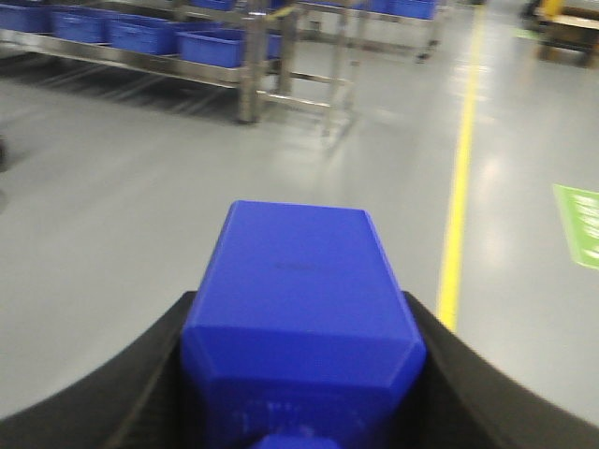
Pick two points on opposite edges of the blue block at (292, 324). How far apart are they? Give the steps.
Physical span ≈ 4.6 cm
Edge pixels: (185, 324), (416, 325)
Span in the image = √((416 − 185)² + (325 − 324)²) = 231 px
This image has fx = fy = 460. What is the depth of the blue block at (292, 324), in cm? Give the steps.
Distance = focal length × physical span ÷ span in the image = 460 × 4.6 ÷ 231 = 9.2 cm
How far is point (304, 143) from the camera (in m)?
2.72
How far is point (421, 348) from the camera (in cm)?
9.0
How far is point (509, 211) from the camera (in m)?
2.23
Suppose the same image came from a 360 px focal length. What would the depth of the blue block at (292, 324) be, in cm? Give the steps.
Distance = focal length × physical span ÷ span in the image = 360 × 4.6 ÷ 231 = 7.2 cm
